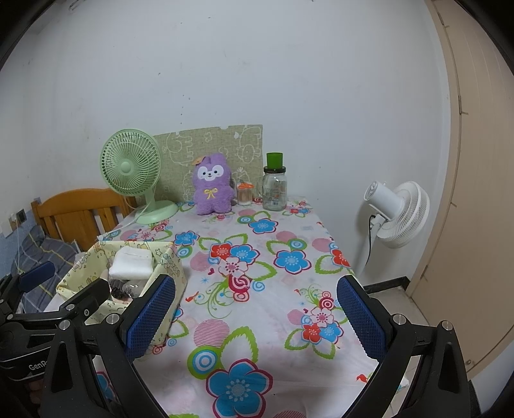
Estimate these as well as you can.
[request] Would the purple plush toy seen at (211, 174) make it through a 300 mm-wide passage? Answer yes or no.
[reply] Yes.
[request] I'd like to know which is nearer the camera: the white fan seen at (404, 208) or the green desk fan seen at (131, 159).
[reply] The green desk fan.
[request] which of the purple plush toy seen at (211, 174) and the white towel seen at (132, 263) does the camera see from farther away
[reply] The purple plush toy.
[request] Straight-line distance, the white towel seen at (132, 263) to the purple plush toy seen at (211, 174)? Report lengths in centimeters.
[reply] 45 cm.
